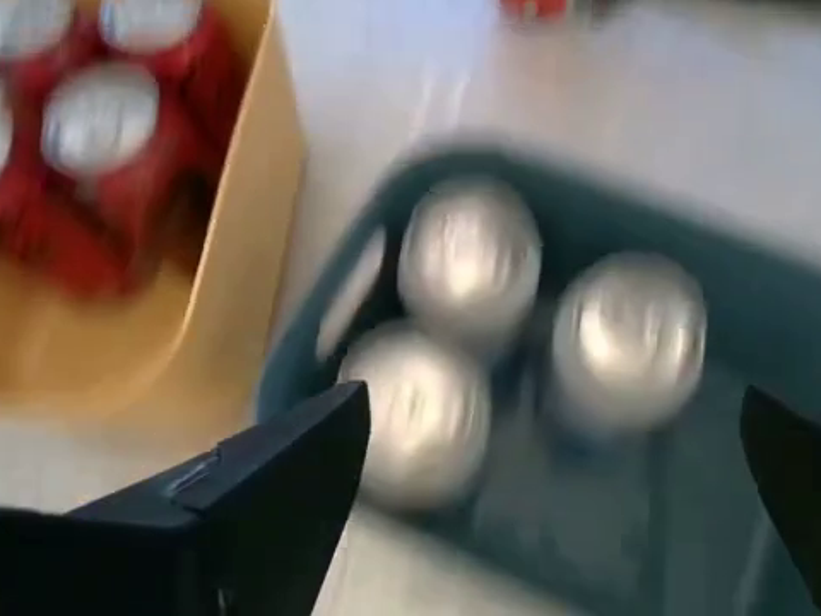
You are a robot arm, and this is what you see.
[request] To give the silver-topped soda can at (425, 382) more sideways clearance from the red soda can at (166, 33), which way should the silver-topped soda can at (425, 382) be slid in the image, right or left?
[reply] right
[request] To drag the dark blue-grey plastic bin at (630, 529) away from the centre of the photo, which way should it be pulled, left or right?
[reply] right
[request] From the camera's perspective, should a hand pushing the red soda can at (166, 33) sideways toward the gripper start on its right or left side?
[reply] left
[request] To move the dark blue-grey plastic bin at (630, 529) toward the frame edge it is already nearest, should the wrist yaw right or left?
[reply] left
